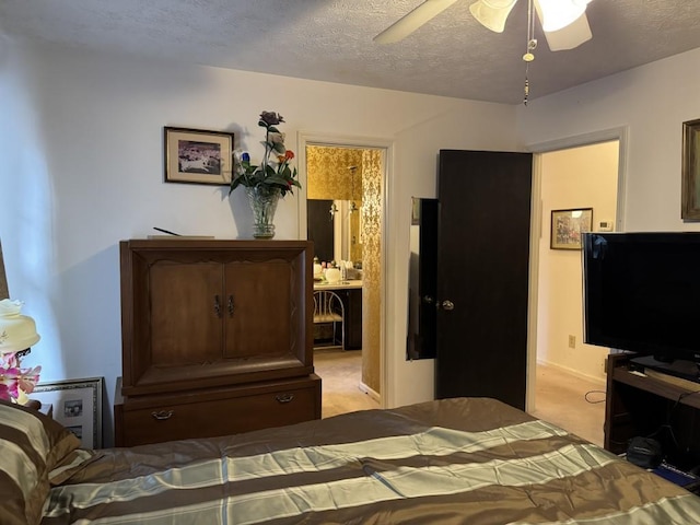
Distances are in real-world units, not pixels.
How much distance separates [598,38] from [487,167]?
1205mm

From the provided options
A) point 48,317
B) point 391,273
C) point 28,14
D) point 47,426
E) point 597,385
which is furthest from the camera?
point 597,385

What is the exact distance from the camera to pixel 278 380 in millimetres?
2607

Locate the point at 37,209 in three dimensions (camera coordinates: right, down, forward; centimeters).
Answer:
(-172, -29, 257)

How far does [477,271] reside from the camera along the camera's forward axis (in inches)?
139

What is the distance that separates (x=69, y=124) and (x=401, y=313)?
8.02ft

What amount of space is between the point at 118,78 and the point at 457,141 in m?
2.35

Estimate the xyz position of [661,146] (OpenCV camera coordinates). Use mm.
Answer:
(1819, -681, 2729)

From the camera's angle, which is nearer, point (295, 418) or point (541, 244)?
point (295, 418)

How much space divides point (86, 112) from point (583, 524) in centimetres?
295

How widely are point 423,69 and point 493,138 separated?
1089mm

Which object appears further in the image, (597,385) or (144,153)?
(597,385)

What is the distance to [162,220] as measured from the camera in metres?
2.81

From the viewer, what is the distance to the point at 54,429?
4.64 ft

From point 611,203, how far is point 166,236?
3.84 m

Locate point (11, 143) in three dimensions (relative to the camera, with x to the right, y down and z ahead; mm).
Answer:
(-1830, -642, 2523)

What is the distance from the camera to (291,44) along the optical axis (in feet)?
8.18

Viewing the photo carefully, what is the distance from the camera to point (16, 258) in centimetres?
255

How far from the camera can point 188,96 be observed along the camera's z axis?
2.84m

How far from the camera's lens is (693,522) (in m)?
1.16

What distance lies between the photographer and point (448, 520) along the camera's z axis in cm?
114

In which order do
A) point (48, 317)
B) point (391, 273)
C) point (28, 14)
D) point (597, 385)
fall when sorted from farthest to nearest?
point (597, 385) → point (391, 273) → point (48, 317) → point (28, 14)

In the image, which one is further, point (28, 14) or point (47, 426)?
point (28, 14)
